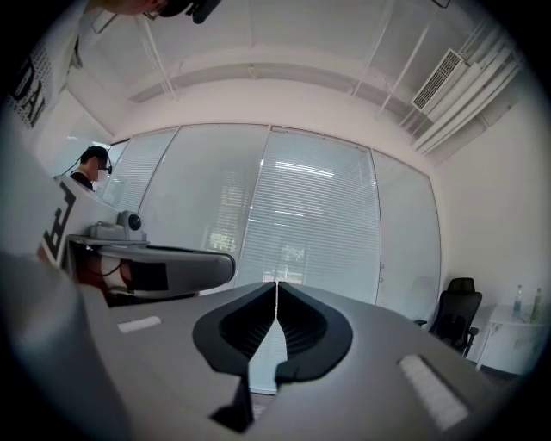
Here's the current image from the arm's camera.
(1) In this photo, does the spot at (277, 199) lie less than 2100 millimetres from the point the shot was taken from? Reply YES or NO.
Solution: YES.
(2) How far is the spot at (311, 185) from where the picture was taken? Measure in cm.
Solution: Approximately 95.7 centimetres.
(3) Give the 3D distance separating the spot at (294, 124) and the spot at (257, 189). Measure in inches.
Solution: I get 29.8 inches.
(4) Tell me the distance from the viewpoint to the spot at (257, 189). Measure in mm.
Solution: Looks like 934 millimetres.
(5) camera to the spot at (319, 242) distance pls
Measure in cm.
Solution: Around 86.1 centimetres.
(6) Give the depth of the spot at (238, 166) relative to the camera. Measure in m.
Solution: 0.969 metres or so.
